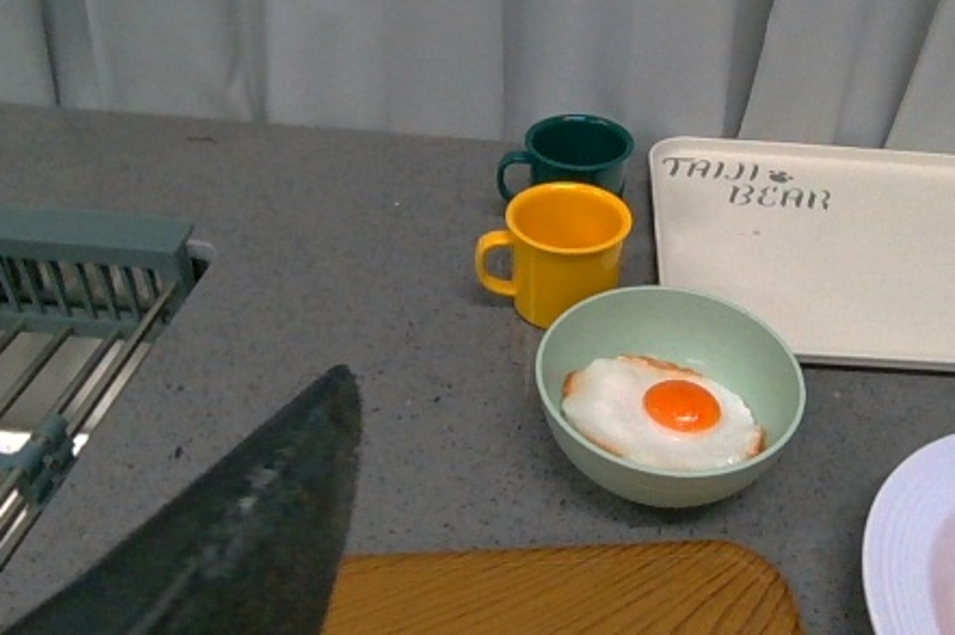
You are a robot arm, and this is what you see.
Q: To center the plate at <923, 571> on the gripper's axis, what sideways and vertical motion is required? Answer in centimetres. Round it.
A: right 14 centimetres; down 25 centimetres
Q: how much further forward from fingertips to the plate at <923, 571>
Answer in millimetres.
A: 176 millimetres
